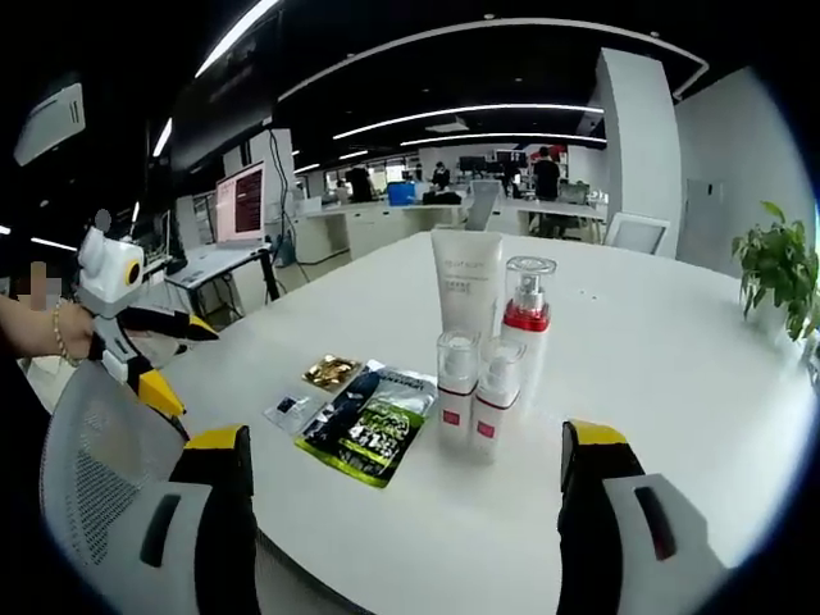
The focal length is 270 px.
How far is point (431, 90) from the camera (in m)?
3.249
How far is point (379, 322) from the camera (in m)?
0.489
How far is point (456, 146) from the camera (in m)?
4.999
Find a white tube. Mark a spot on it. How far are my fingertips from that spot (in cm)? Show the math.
Where the fingertips would meet: at (428, 419), depth ≈ 12.8 cm
White tube: at (464, 278), depth ≈ 21.9 cm
Ahead = object depth - fingertip depth = 21.9 - 12.8 = 9.1 cm
Right of the fingertips ≈ 3.7 cm
Down from the fingertips ≈ -8.0 cm
Total distance = √(ahead² + right² + down²) = √(9.1² + 3.7² + (-8.0)²) = 12.7 cm
